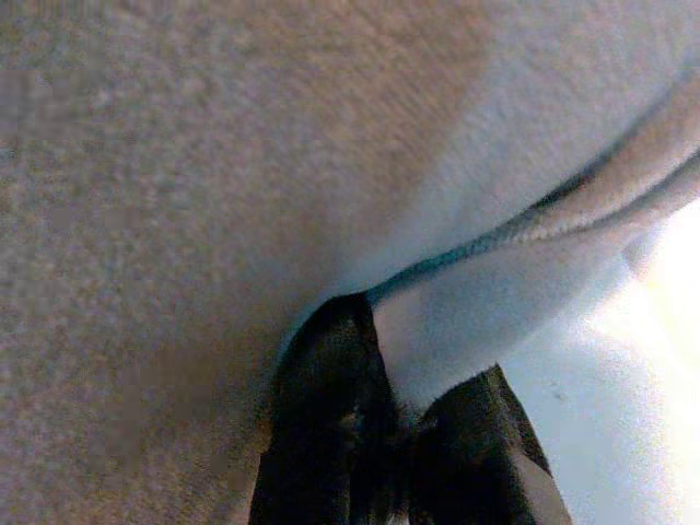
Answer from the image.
Prompt: Estimate the camera's range to the spot at (133, 444). Report lengths in centimeters.
Response: 6.2cm

Prompt: Where along the depth axis is the spot at (223, 461), counting from the camera (centimeters)?
Response: 7.1cm

Prompt: How much is the distance from the spot at (457, 391) to the spot at (445, 365) (centimeters)?
Response: 0.4cm

